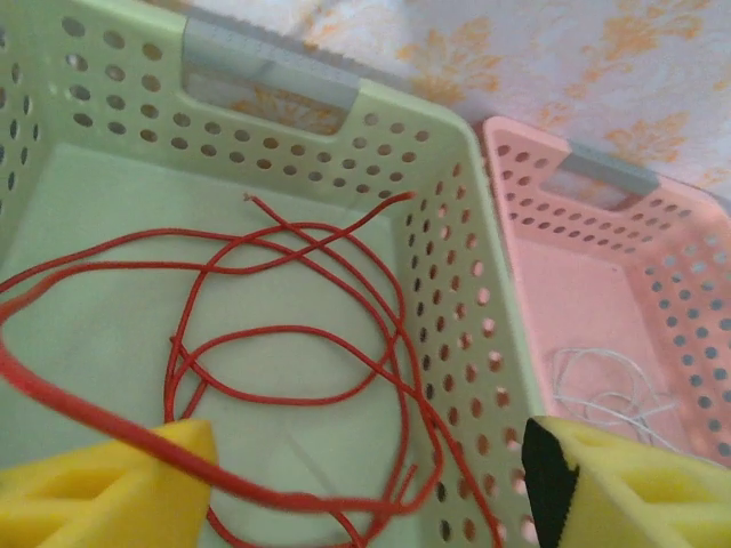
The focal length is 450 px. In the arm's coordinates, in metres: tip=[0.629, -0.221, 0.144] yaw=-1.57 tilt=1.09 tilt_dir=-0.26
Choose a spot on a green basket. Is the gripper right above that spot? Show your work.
Green basket: at (284, 148)
Spot straight below the gripper: (242, 502)
Error right in the image ≈ -0.009 m (measured in the arm's xy plane; from this camera angle, the point appears right of the landing spot)
Error up in the image ≈ 0.165 m
Image right, in the arm's axes = (cos(yaw), sin(yaw)) = (cos(-1.57), sin(-1.57)) = (0.001, -1.000)
Image up, in the arm's axes = (-sin(yaw), cos(yaw)) = (1.000, 0.001)
Move = error right · image right + error up · image up = -0.009 · (0.001, -1.000) + 0.165 · (1.000, 0.001) = (0.165, 0.009) m
New position = tip + move = (0.629, -0.221) + (0.165, 0.009) = (0.794, -0.212) m
Distance to move = √(0.165² + 0.009²) = 0.165 m
Lined up (within 0.02 m)? 0.165 ≥ 0.02, so no
